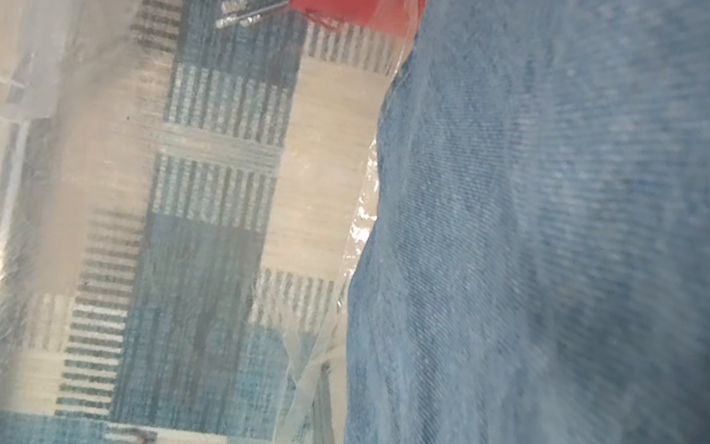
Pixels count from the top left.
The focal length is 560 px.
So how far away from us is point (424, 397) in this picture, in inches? Somewhere near 6.5 in.
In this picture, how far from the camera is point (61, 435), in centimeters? Close to 75.3 cm.
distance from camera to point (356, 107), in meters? Approximately 0.707 m.
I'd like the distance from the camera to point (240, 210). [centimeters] 72.2 cm.
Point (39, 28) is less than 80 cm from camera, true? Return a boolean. true
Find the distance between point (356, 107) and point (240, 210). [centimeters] The distance is about 18.9 cm.
